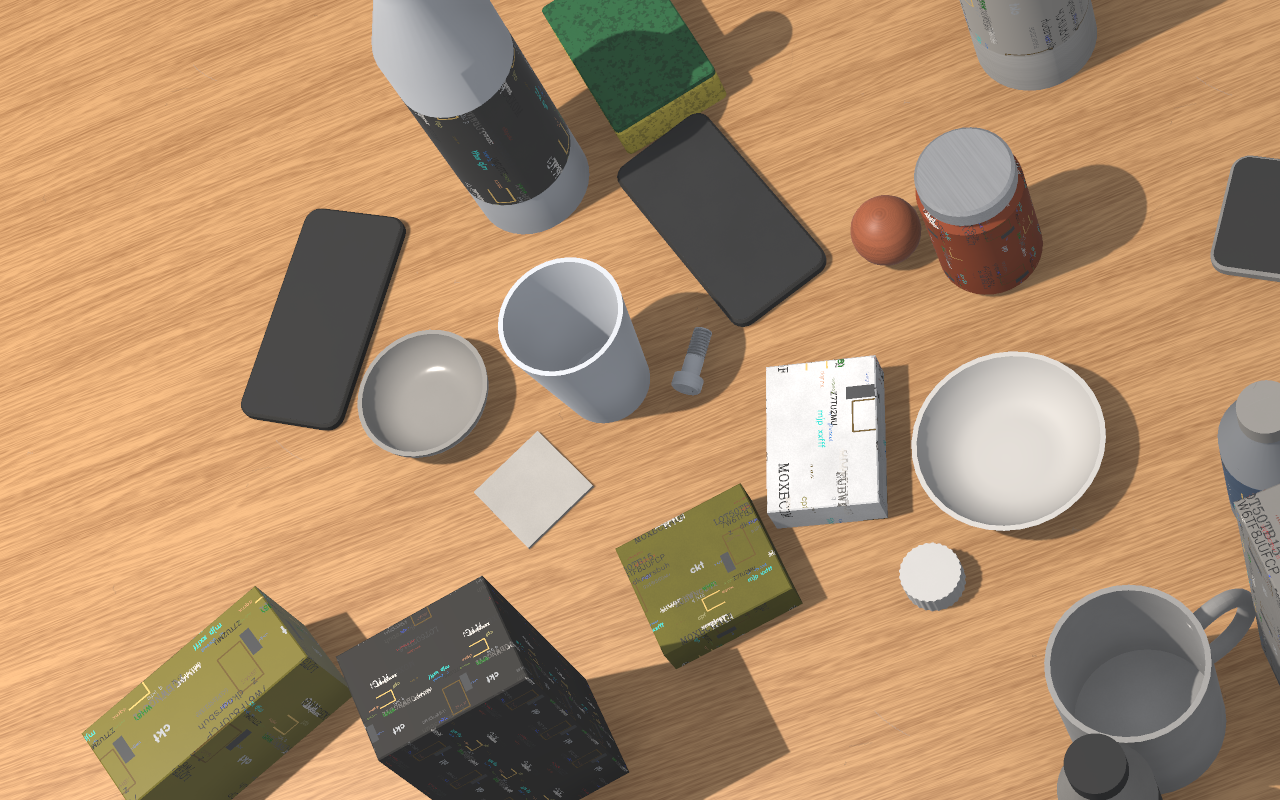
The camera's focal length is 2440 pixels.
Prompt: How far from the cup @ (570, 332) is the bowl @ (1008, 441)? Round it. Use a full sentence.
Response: Going straight from the bowl @ (1008, 441) to the cup @ (570, 332) covers 0.3 metres.

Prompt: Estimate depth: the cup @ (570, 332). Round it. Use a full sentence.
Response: The depth of the cup @ (570, 332) is 1.5 metres.

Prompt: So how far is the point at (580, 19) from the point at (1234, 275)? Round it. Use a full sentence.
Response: Between the point at (580, 19) and the point at (1234, 275), the distance is 0.5 metres.

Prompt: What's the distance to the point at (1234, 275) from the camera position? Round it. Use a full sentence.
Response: In camera coordinates, the point at (1234, 275) has a depth of 1.4 metres.

